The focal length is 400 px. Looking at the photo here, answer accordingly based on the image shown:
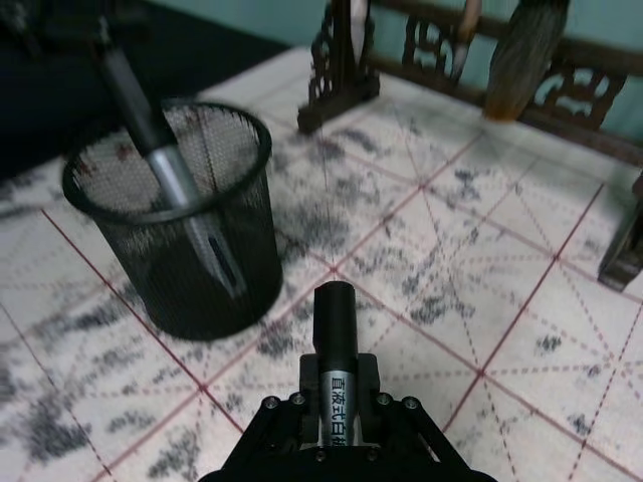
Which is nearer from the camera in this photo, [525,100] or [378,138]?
[525,100]

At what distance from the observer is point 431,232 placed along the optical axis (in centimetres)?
26.6

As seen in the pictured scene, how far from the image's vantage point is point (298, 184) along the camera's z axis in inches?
11.98

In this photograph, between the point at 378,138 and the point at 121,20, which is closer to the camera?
the point at 121,20

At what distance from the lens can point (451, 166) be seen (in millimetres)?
313

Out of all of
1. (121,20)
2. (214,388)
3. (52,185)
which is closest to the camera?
(214,388)

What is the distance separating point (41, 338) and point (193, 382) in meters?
0.094

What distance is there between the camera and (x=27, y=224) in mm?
281

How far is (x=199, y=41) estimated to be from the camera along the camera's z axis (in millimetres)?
504

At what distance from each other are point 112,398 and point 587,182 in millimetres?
346

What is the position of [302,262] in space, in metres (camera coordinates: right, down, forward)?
(-0.010, 0.014, 0.252)

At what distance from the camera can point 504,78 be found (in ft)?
0.754

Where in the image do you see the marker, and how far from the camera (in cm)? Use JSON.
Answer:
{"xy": [334, 327], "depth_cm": 15.7}

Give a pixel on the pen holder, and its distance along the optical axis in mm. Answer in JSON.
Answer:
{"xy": [187, 227], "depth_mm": 154}

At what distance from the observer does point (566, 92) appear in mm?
239

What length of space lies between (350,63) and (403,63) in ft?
0.160

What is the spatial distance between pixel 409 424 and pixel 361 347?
0.086 meters

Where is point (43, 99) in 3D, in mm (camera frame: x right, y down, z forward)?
(-284, -146, 404)

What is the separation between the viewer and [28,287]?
0.794 ft
